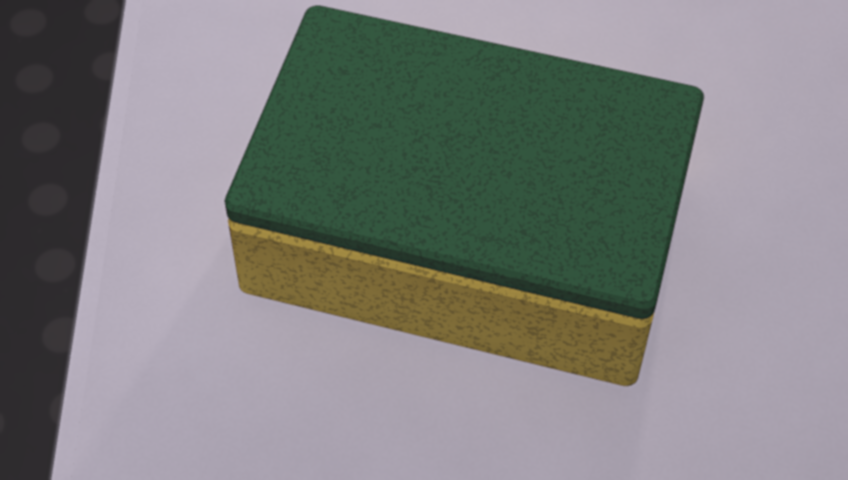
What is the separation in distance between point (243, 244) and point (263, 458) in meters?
0.044

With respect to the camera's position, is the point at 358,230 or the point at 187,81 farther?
the point at 187,81

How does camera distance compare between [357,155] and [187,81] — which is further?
[187,81]

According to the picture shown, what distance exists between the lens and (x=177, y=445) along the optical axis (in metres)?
0.319

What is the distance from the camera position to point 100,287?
34.0 cm

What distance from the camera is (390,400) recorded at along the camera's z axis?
325 millimetres

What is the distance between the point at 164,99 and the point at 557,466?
129 mm

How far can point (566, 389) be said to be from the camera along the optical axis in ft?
1.073

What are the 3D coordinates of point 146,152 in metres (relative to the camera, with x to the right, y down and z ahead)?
(-0.064, -0.020, 0.361)

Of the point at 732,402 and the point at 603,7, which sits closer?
the point at 732,402

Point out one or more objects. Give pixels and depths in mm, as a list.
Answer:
- sponge [465,192]: 313 mm

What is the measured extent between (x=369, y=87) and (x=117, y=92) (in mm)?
74

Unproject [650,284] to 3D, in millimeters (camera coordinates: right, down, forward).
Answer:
(44, 9, 301)

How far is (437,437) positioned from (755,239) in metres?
0.086

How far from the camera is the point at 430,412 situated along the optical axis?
32.4 centimetres

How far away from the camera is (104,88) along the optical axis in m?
1.001

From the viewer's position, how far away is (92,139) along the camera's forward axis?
0.978 metres

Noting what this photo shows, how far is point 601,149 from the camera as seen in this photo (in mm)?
319
